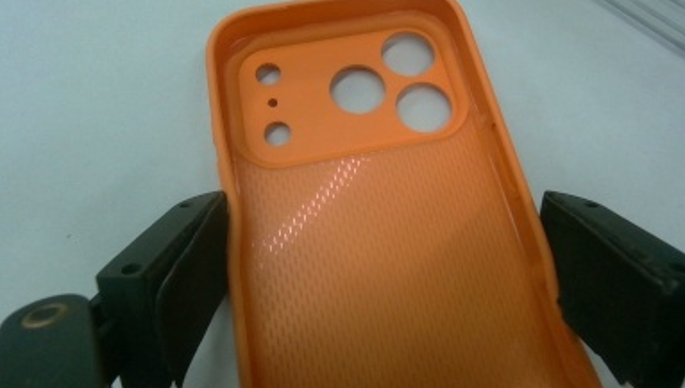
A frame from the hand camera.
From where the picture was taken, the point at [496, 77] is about 123 mm away.
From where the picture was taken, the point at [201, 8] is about 133 mm away.
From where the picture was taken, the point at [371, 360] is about 84 mm away.
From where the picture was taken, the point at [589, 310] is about 73 mm away.
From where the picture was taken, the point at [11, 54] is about 126 mm away.
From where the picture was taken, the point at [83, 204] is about 108 mm away.
